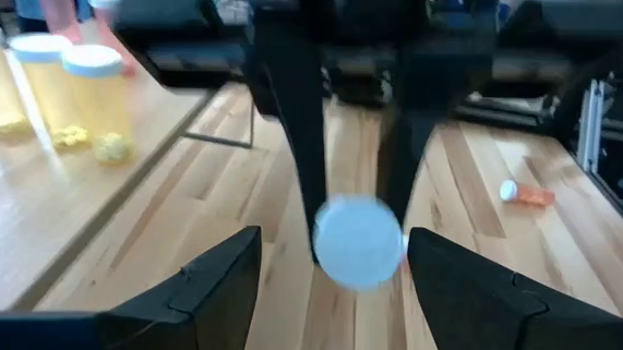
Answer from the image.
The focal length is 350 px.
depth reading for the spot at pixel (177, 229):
366 mm
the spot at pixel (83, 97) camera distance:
184 mm
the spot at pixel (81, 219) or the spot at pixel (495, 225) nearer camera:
the spot at pixel (81, 219)
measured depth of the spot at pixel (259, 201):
416 mm
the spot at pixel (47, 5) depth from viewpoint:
306 mm
